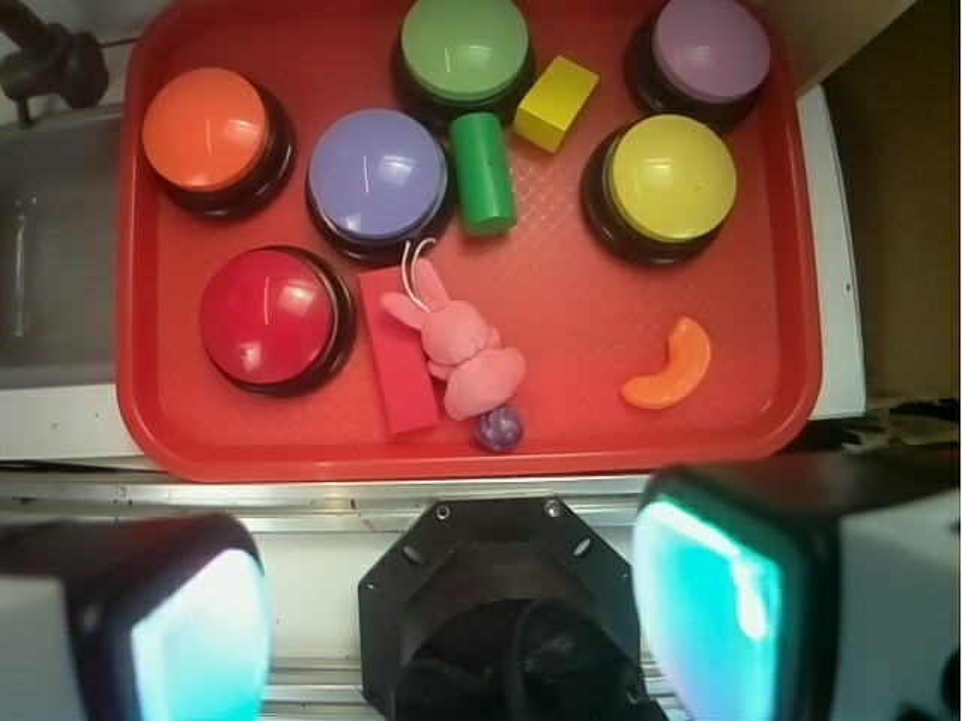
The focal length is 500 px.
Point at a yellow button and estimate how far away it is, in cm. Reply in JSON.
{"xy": [672, 184], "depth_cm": 25.9}
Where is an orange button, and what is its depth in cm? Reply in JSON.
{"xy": [205, 123], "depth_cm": 24.9}
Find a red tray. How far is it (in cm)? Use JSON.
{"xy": [589, 316], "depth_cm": 29.1}
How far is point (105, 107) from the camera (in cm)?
28.6
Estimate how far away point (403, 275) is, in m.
0.250
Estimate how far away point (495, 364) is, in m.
0.253
